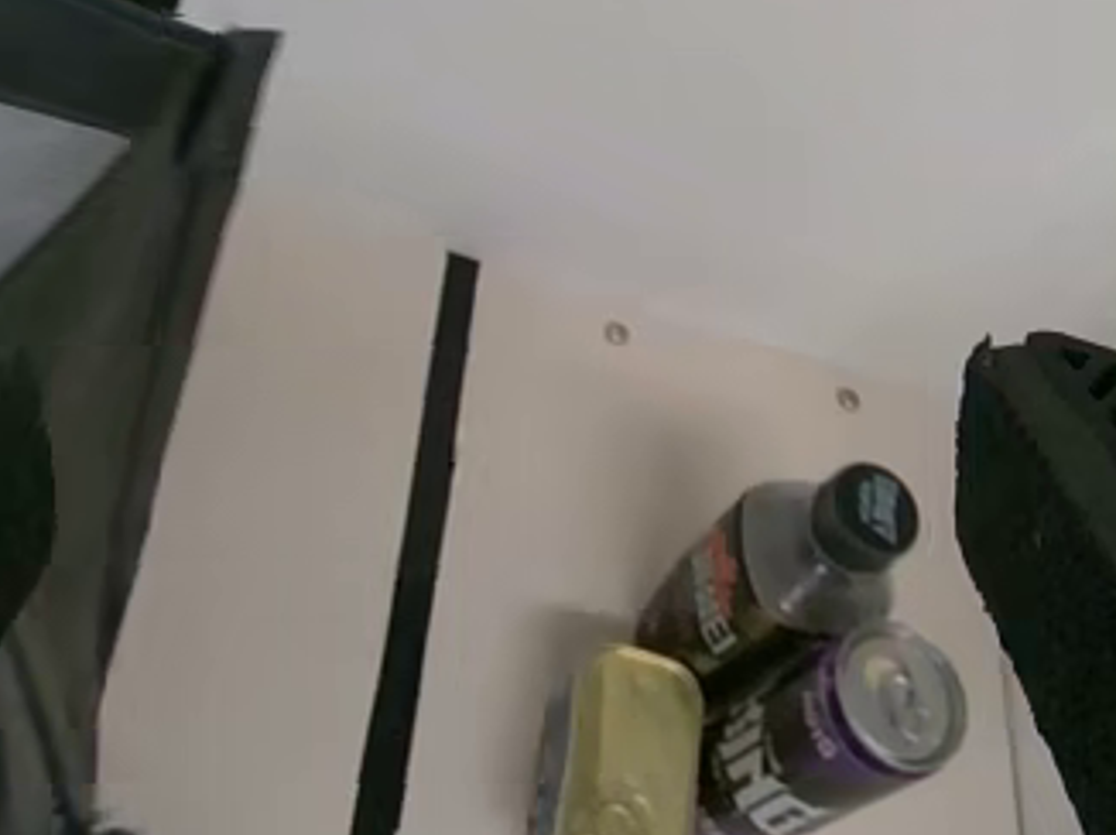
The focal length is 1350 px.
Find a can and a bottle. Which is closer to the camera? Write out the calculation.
Can: pixel (847, 727), depth: about 47.0 cm
Bottle: pixel (785, 573), depth: about 52.2 cm
Compare the depths: 47.0 < 52.2
Closer to the camera: can
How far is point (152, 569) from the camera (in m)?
0.56
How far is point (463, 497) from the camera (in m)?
0.63
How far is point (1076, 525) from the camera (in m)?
0.09
